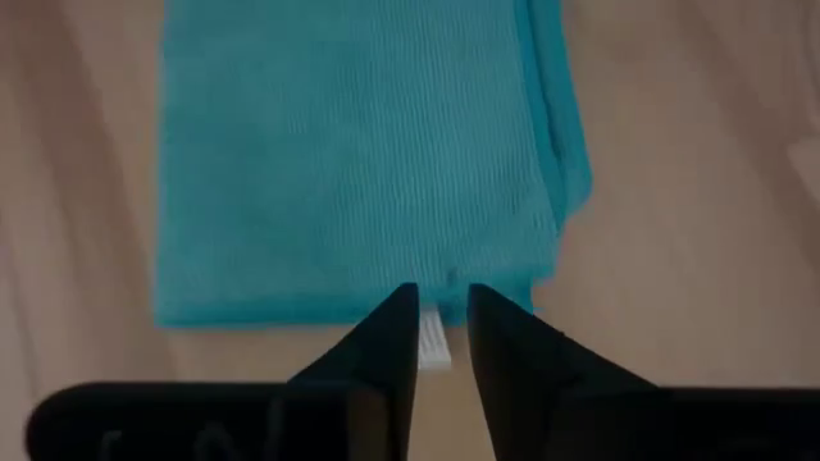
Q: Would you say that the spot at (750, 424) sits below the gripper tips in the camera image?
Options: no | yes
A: yes
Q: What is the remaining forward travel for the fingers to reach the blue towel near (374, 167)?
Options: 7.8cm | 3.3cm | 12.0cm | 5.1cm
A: 5.1cm
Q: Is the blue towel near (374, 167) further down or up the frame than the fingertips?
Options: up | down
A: up
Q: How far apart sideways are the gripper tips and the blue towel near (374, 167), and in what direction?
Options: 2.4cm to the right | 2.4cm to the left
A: 2.4cm to the left
